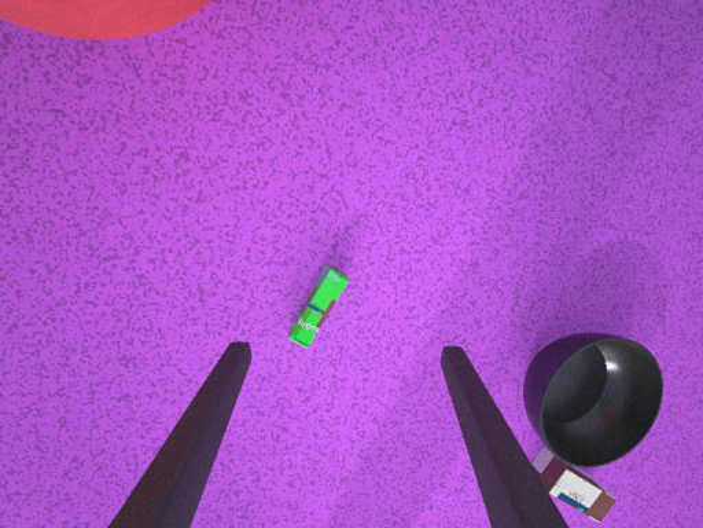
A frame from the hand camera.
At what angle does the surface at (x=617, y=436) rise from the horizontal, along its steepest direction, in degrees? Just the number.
80
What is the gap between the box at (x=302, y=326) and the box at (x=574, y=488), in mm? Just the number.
232
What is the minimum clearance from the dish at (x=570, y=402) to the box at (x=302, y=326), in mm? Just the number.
160
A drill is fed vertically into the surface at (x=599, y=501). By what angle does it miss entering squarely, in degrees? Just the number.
0
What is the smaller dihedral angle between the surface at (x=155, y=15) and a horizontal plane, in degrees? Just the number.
83
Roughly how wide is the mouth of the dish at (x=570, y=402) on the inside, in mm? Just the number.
101
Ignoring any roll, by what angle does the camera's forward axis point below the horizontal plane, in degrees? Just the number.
78
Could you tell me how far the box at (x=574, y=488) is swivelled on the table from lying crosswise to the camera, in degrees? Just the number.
35
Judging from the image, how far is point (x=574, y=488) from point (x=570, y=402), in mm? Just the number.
66
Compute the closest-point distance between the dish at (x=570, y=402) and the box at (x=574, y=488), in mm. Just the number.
11
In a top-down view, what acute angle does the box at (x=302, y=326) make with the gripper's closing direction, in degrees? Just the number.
60
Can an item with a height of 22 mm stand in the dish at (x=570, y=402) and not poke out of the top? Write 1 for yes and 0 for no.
1
